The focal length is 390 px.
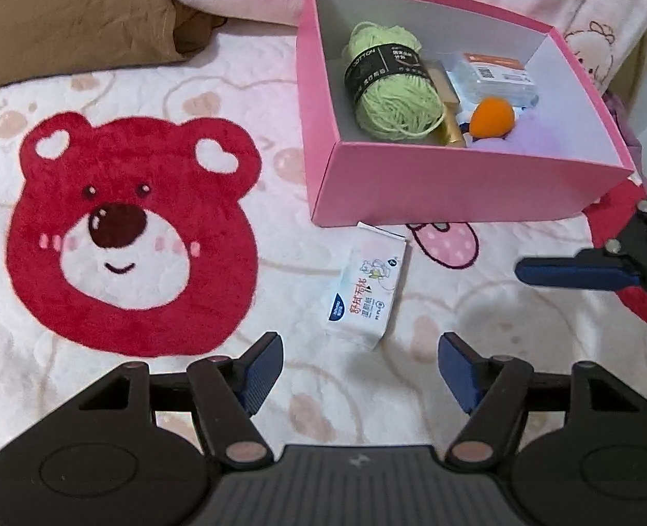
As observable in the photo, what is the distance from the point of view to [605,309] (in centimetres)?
31.7

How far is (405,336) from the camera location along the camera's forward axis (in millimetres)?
283

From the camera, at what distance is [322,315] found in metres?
0.28

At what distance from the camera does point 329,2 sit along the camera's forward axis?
0.30 meters

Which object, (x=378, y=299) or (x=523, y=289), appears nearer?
(x=378, y=299)

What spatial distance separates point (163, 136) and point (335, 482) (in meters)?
0.32

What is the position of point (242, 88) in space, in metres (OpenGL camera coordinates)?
(-0.080, 0.164, -0.336)

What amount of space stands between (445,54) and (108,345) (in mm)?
423

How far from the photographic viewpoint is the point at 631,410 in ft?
0.19

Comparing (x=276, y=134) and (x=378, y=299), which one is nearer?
(x=378, y=299)

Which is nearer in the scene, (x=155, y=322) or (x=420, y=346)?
(x=155, y=322)

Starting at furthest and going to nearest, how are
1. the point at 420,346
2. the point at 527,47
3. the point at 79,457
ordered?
the point at 527,47 → the point at 420,346 → the point at 79,457

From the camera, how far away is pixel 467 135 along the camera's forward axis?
36.0 cm

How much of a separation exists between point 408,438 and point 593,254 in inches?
7.20

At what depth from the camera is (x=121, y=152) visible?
29.2cm

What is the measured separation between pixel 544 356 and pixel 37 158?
491 millimetres

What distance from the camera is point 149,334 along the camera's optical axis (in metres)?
0.25

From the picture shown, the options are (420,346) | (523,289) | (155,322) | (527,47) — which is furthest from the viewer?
(527,47)

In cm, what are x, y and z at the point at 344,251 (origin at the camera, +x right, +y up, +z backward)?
(1.7, 0.9, -30.0)

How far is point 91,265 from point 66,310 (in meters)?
0.04

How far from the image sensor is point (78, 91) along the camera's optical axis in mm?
301

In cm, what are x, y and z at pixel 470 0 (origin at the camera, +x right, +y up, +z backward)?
(13.9, 25.9, -29.6)

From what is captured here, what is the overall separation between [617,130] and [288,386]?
1.196 ft
